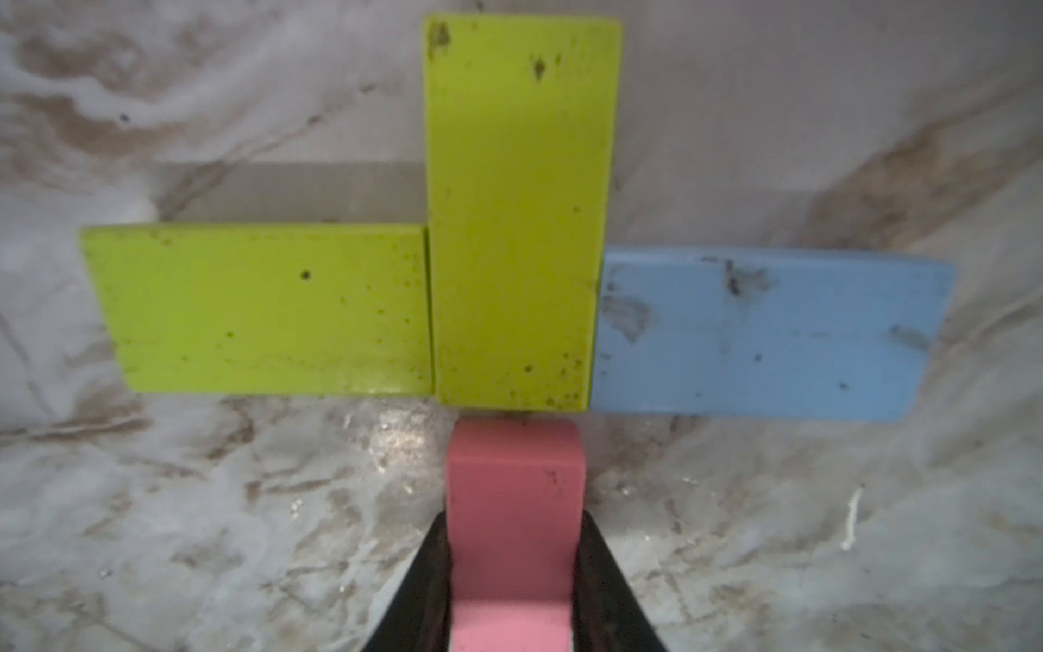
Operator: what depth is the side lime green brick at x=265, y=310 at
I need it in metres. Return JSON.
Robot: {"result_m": 0.065}
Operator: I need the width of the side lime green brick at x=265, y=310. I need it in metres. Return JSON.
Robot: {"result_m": 0.030}
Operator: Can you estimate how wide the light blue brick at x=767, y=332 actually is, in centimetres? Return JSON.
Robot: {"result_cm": 2.9}
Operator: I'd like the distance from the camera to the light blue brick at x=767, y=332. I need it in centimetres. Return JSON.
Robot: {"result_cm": 6.5}
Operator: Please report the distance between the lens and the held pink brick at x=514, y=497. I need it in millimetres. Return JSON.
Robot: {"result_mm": 74}
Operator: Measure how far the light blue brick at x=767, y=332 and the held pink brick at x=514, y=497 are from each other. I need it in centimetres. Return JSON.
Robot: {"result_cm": 5.5}
